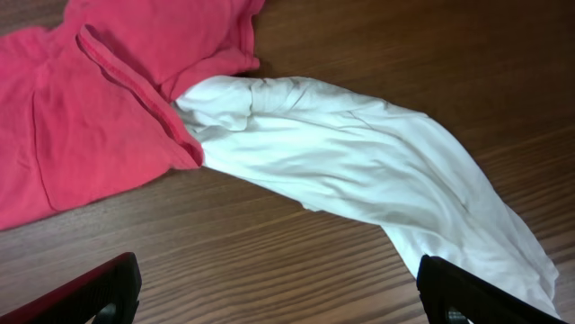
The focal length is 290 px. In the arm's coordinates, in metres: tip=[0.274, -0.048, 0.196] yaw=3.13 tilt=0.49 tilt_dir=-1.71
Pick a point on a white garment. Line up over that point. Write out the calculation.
White garment: at (340, 149)
Where the gripper would land: (271, 207)
Error right in the image ≈ 0.071 m
Error up in the image ≈ 0.061 m
Image right, in the arm's axes = (cos(yaw), sin(yaw)) = (cos(3.13), sin(3.13)) = (-1.000, 0.012)
Image up, in the arm's axes = (-sin(yaw), cos(yaw)) = (-0.012, -1.000)
Move = error right × image right + error up × image up = 0.071 × (-1.000, 0.012) + 0.061 × (-0.012, -1.000) = (-0.072, -0.060) m
New position = tip + move = (0.274, -0.048) + (-0.072, -0.060) = (0.202, -0.108) m
Distance to move = √((-0.072)² + (-0.060)²) = 0.094 m
Lined up to begin with (within 0.02 m)? 0.094 ≥ 0.02, so no
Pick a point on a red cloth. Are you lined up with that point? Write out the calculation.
Red cloth: at (94, 73)
Where the gripper would land: (271, 207)
Error right in the image ≈ -0.187 m
Error up in the image ≈ 0.137 m
Image right, in the arm's axes = (cos(yaw), sin(yaw)) = (cos(3.13), sin(3.13)) = (-1.000, 0.012)
Image up, in the arm's axes = (-sin(yaw), cos(yaw)) = (-0.012, -1.000)
Move = error right × image right + error up × image up = -0.187 × (-1.000, 0.012) + 0.137 × (-0.012, -1.000) = (0.185, -0.139) m
New position = tip + move = (0.274, -0.048) + (0.185, -0.139) = (0.459, -0.187) m
Distance to move = √(0.185² + (-0.139)²) = 0.231 m
Lined up (within 0.02 m)? 0.231 ≥ 0.02, so no
